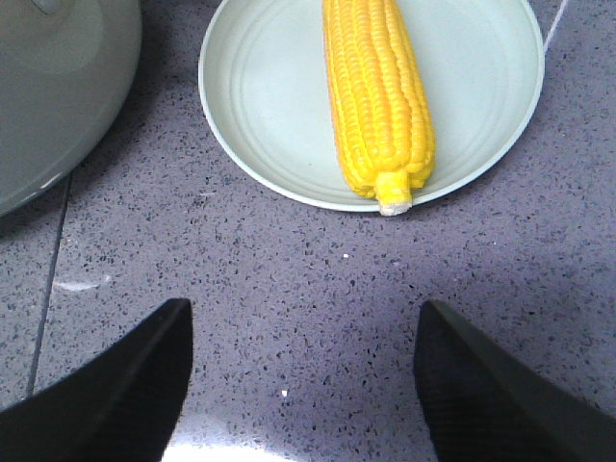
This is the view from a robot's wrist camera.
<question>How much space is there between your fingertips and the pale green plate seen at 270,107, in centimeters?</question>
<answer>The pale green plate seen at 270,107 sits 19.6 cm from the gripper's fingertips.</answer>
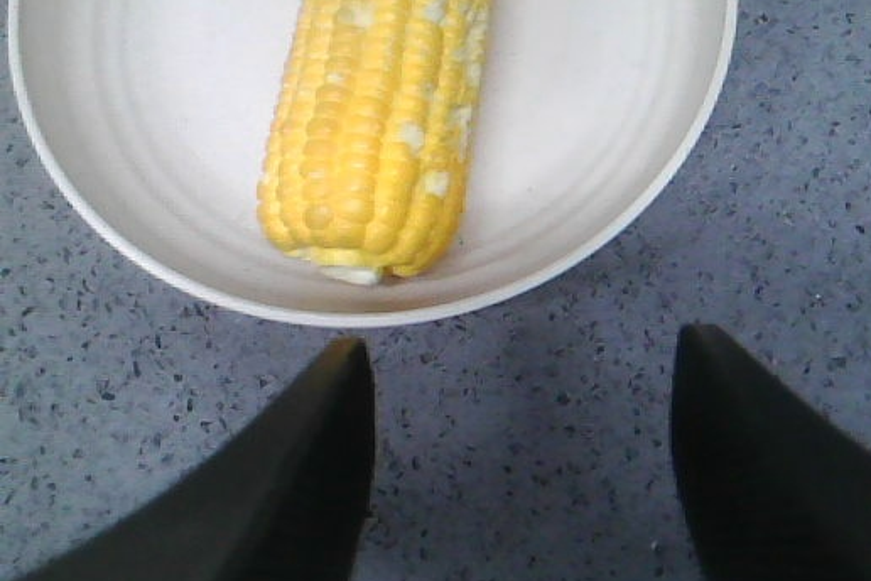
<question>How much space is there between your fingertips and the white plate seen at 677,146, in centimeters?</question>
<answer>The white plate seen at 677,146 sits 10.1 cm from the gripper's fingertips.</answer>
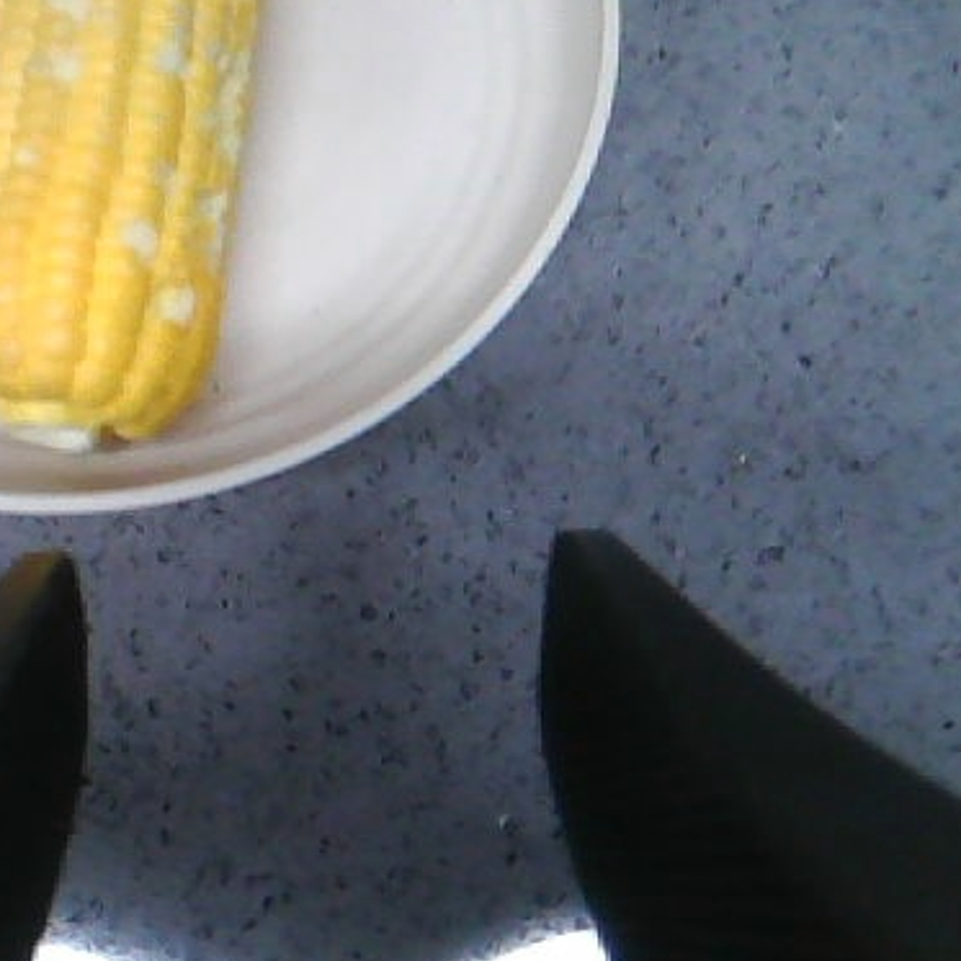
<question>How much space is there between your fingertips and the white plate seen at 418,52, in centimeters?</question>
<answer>The white plate seen at 418,52 sits 15.4 cm from the gripper's fingertips.</answer>
